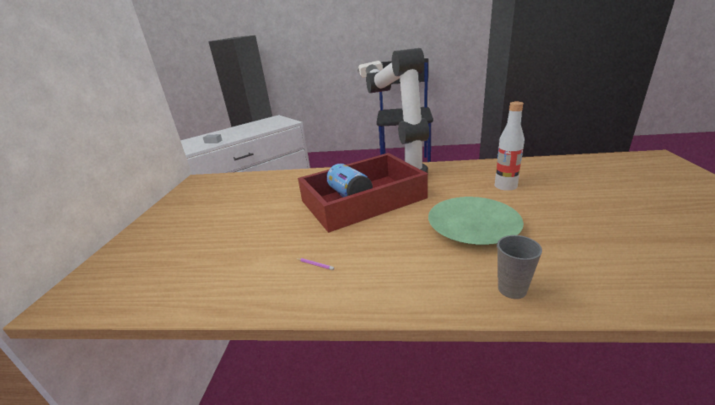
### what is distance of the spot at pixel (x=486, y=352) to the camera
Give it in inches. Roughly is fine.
53 in

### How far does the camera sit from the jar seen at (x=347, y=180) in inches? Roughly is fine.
34 in

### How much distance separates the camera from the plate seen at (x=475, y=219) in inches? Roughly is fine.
32 in

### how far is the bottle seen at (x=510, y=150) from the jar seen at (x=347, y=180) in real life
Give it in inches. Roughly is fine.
17 in

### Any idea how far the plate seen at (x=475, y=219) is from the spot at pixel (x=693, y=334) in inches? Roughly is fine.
16 in

